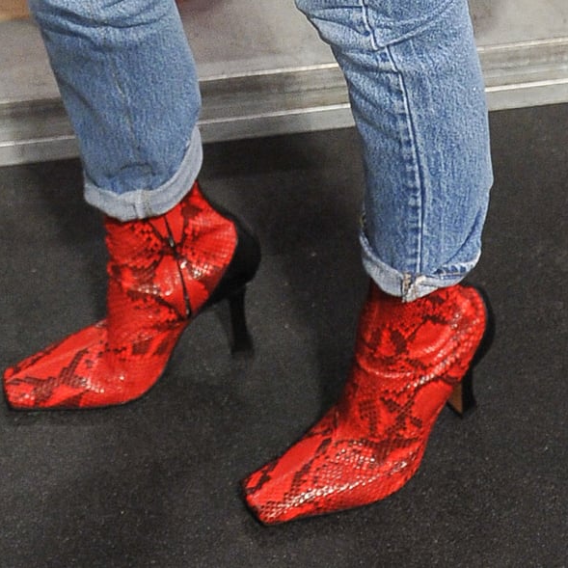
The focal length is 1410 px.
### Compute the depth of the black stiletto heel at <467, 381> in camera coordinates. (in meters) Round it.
1.25 meters

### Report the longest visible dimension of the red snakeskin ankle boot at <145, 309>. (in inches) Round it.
10 inches

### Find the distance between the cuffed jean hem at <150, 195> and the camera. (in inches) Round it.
45 inches

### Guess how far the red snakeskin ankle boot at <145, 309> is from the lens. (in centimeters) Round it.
125 centimeters

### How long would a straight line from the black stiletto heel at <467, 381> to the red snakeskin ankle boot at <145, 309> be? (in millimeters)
293 millimeters

